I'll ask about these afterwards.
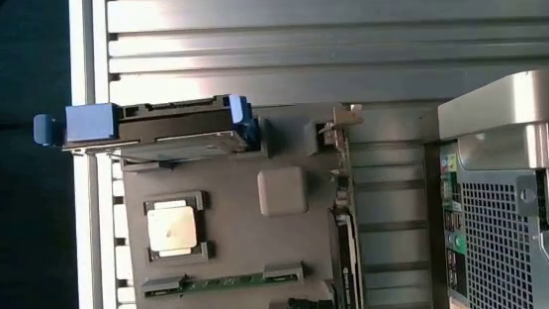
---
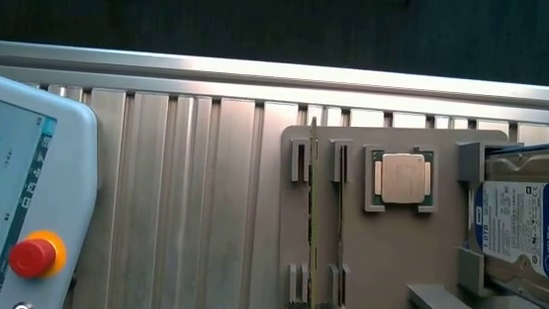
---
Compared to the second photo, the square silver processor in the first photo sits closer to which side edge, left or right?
left
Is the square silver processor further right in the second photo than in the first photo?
yes
